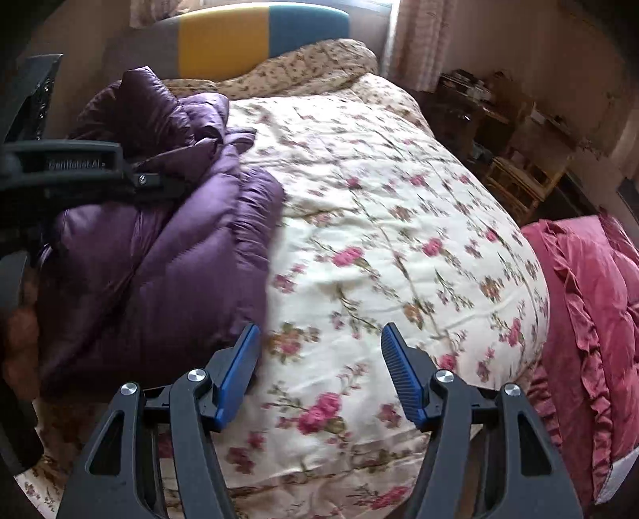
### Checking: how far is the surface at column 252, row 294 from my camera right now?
14.0 centimetres

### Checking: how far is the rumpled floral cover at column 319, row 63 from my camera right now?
80.7 centimetres

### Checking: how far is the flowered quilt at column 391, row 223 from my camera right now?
23.6 centimetres

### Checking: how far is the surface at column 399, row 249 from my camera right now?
21.5 centimetres

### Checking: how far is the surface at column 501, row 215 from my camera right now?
28.0 centimetres

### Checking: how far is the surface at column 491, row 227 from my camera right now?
25.5 centimetres

